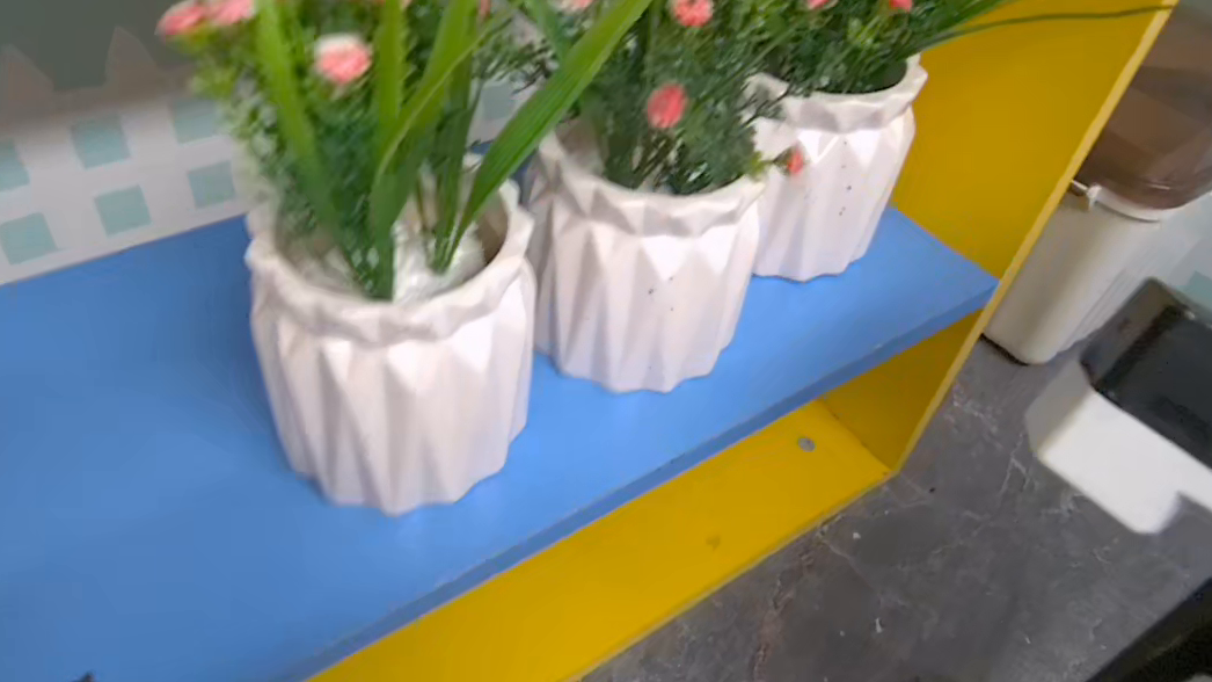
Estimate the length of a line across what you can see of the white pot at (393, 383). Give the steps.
Real size ≈ 8.2 cm
Edge pixels: (265, 383), (532, 334)
Size in the image = sqrt((532 - 265)^2 + (383 - 334)^2) = 271 px
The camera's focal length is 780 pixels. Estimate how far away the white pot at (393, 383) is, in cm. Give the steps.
Depth = focal length * real size / size in the image = 780 * 8.2 / 271 = 23.6 cm
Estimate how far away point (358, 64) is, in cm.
16.0
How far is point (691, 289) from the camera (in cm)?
26.4
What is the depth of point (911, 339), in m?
0.330
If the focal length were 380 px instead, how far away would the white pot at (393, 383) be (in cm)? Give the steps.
Depth = focal length * real size / size in the image = 380 * 8.2 / 271 = 11.5 cm
